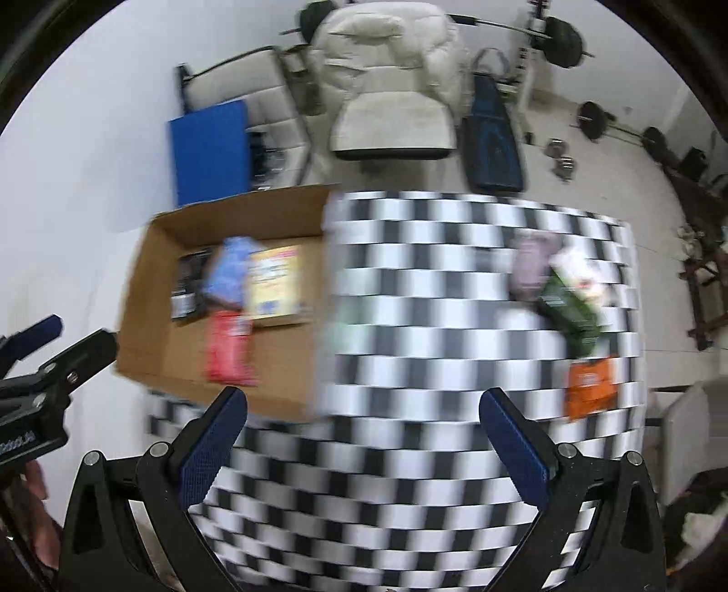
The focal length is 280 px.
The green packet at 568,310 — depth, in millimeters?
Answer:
279mm
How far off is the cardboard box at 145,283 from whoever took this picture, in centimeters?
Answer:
35.3cm
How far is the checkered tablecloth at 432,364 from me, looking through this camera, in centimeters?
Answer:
32.8cm
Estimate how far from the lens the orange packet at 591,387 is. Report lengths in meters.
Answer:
0.251m
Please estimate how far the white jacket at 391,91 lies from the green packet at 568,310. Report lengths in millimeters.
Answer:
1099mm
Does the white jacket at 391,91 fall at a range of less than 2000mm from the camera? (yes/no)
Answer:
yes
